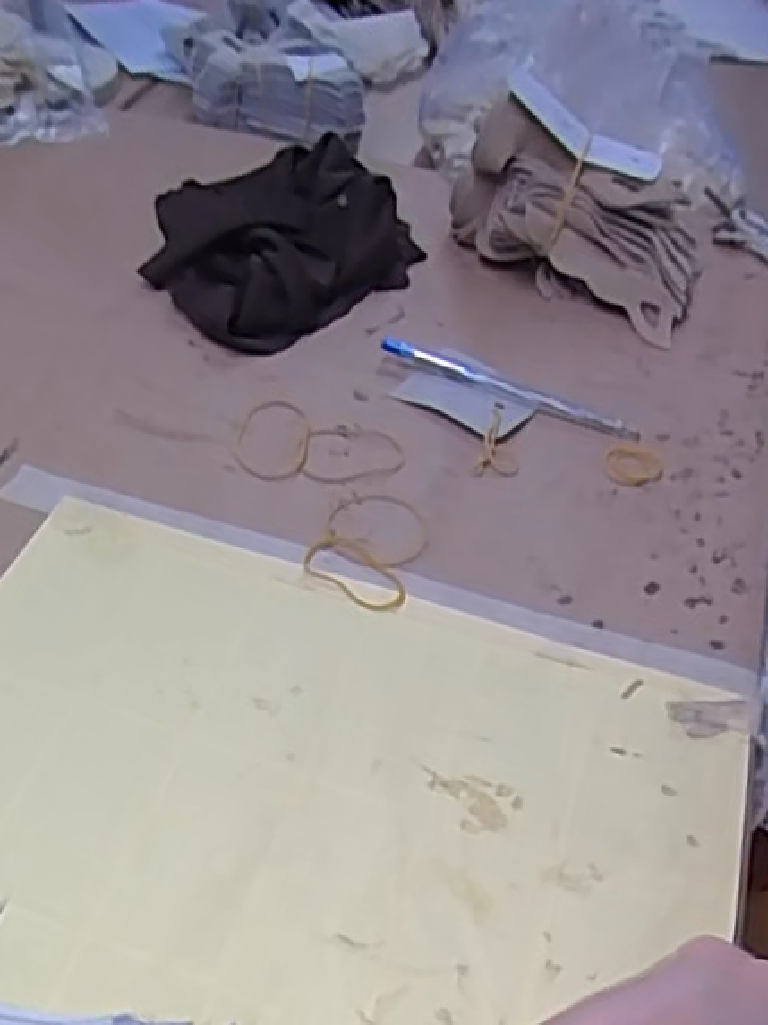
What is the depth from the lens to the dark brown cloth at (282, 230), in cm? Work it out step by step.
Opposite edges: (153, 288), (385, 175)
Actual span across the view: about 15.6 cm
Apparent span = sqrt((385 - 153)^2 + (288 - 175)^2) = 258 px
Focal length: about 1010 px
Depth = focal length * actual span / apparent span = 1010 * 15.6 / 258 = 61.1 cm
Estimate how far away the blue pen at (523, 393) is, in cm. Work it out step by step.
Opposite edges: (382, 338), (637, 435)
Actual span across the view: about 14.5 cm
Apparent span = sqrt((637 - 382)^2 + (435 - 338)^2) = 273 px
Depth = focal length * actual span / apparent span = 1010 * 14.5 / 273 = 53.6 cm
